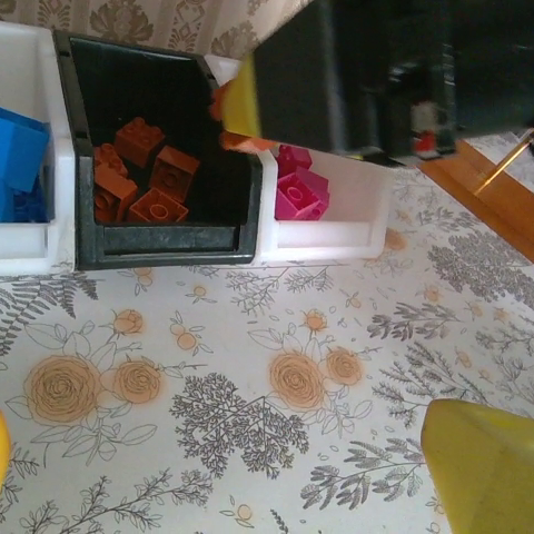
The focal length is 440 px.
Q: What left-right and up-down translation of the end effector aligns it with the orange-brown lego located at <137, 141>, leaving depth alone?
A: left by 5.9 centimetres, up by 1.0 centimetres
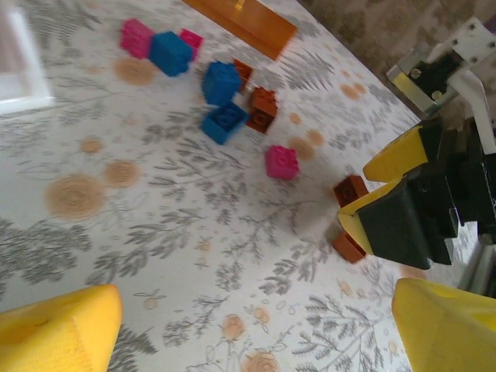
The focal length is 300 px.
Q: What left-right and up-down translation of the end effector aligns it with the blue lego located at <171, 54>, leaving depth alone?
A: left by 9.3 centimetres, up by 5.8 centimetres
